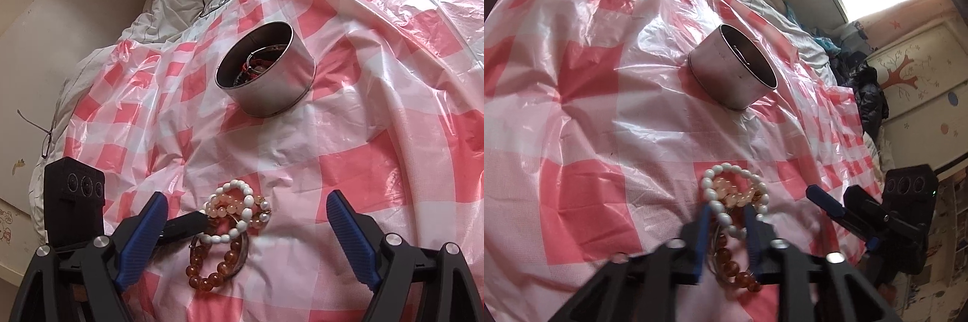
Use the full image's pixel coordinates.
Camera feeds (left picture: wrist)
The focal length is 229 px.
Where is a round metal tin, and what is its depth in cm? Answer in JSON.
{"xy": [276, 93], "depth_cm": 20.8}
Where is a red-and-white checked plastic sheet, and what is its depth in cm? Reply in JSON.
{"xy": [394, 183], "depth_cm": 10.8}
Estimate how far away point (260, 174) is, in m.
0.194
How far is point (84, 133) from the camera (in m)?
0.394
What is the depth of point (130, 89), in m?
0.482
